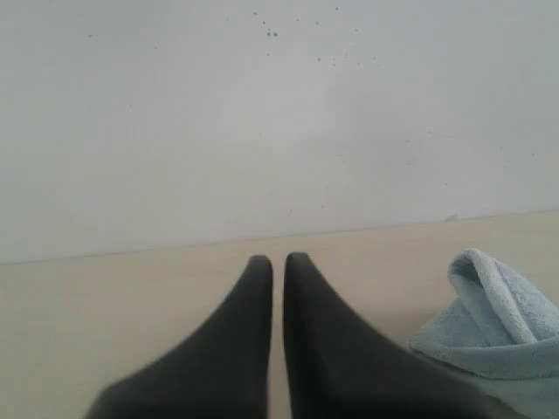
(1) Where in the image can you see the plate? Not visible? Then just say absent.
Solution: absent
